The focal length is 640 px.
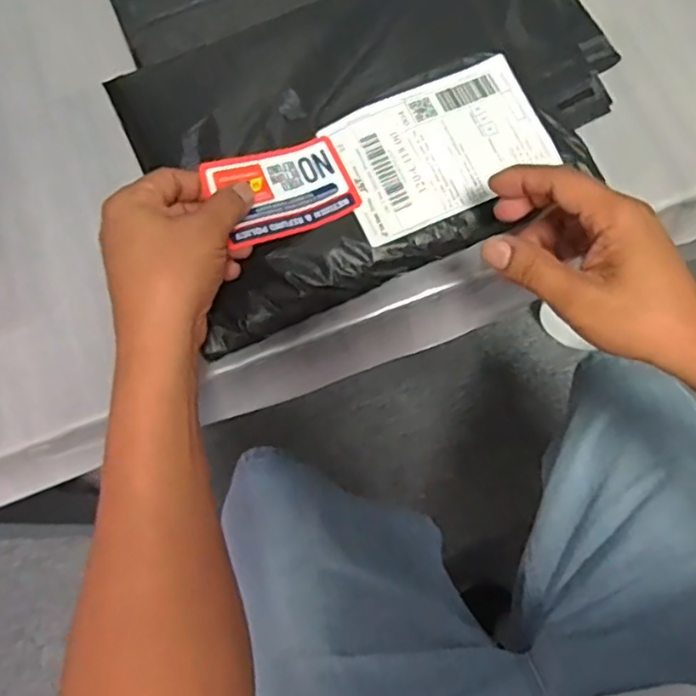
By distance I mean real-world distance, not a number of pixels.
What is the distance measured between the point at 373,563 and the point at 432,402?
21.36 inches

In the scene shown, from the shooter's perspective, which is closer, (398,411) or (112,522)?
(112,522)

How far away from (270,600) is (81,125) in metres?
0.411

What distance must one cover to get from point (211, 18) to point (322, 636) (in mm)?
501

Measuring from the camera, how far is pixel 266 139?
44.8cm

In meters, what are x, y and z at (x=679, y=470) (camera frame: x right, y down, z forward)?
(0.292, 0.107, 0.555)

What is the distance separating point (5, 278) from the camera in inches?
18.62

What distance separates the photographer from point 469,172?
0.435 meters

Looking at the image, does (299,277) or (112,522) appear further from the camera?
(299,277)

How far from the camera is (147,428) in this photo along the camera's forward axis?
331mm

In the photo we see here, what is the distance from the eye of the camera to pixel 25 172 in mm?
501

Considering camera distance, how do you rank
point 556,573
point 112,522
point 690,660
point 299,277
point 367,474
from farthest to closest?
point 367,474, point 556,573, point 690,660, point 299,277, point 112,522

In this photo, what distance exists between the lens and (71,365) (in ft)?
1.471

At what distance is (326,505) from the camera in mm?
583

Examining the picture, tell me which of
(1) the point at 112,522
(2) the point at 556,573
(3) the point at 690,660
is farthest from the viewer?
(2) the point at 556,573

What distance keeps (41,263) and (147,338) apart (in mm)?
191

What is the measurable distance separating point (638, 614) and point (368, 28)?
499 millimetres

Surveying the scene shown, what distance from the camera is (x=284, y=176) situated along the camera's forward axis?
433 millimetres

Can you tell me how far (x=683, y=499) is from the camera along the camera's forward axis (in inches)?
20.99

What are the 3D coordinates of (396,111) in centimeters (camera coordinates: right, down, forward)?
(3.5, -16.8, 44.6)

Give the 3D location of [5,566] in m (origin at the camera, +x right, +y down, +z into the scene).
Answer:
(-0.533, 0.340, 1.029)

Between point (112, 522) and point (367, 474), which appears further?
point (367, 474)

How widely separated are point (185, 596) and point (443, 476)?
2.580 ft
